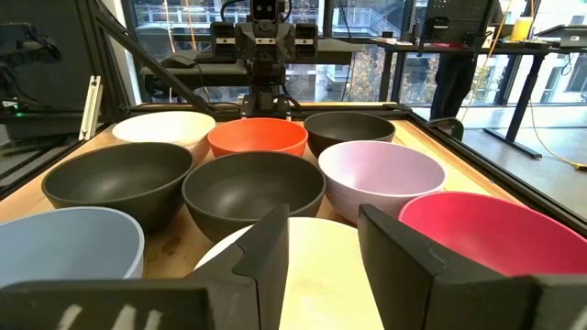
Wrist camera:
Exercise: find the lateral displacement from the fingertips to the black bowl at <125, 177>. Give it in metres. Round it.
left: 0.25
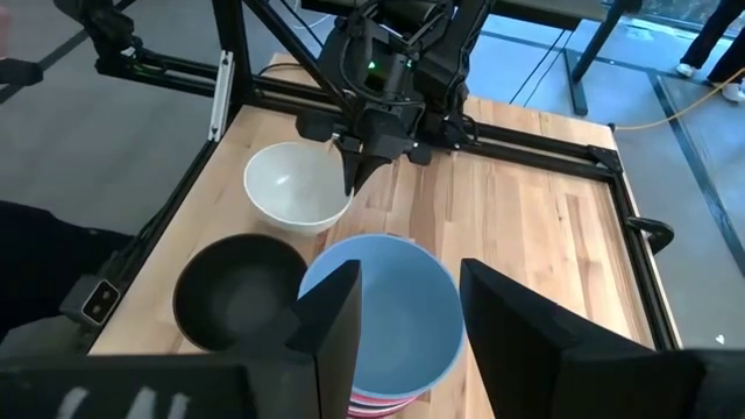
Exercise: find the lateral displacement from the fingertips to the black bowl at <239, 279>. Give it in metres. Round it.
left: 0.19
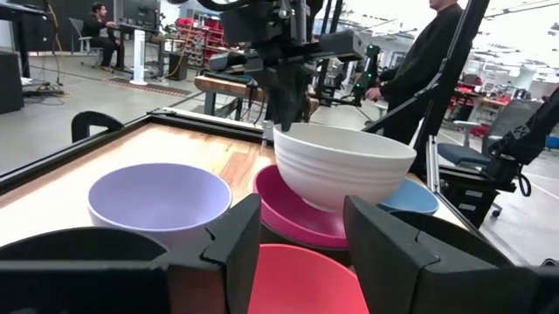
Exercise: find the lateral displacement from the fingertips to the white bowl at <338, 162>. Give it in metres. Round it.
right: 0.04
